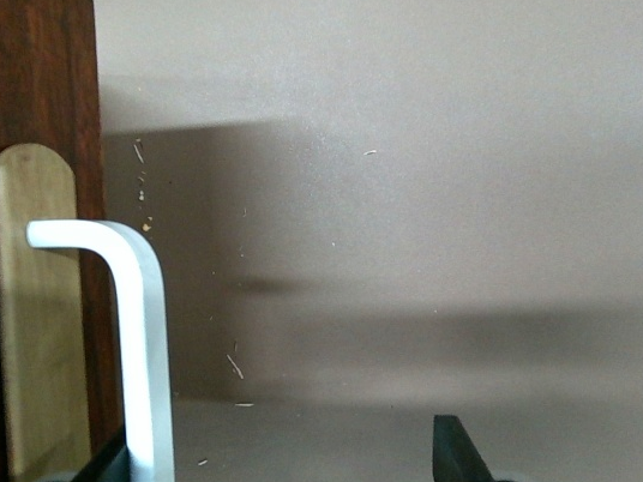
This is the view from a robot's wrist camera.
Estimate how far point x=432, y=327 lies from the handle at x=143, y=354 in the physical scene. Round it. about 0.18 meters
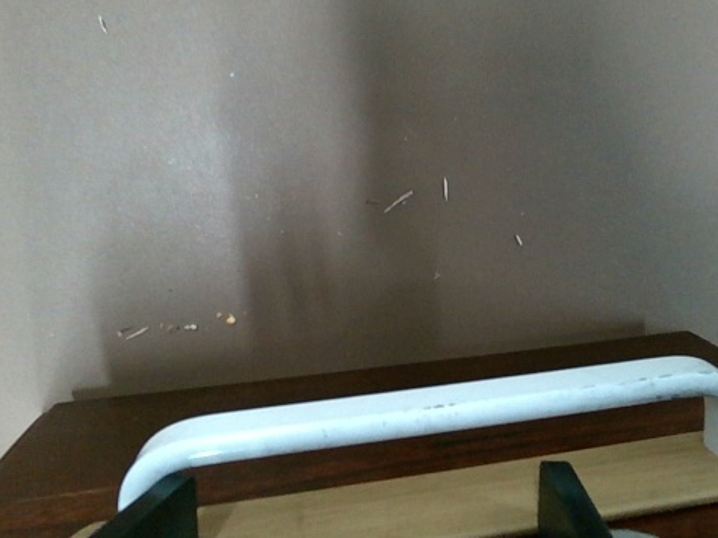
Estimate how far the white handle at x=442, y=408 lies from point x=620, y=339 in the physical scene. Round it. about 0.21 meters
